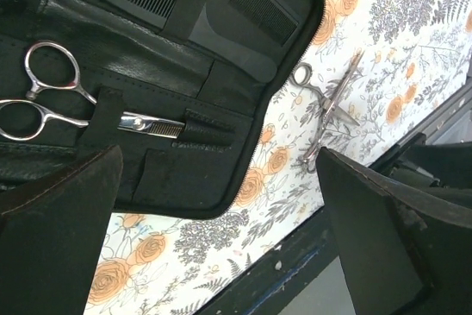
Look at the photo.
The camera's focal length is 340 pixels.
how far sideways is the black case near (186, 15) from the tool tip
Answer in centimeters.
left by 2.2
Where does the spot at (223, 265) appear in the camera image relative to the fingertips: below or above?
below
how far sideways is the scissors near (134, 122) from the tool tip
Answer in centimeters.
left by 5.5
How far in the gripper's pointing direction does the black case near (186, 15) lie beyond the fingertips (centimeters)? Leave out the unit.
10.2
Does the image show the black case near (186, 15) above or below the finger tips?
above
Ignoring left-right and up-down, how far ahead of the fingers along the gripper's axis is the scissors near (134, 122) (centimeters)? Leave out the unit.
5.2
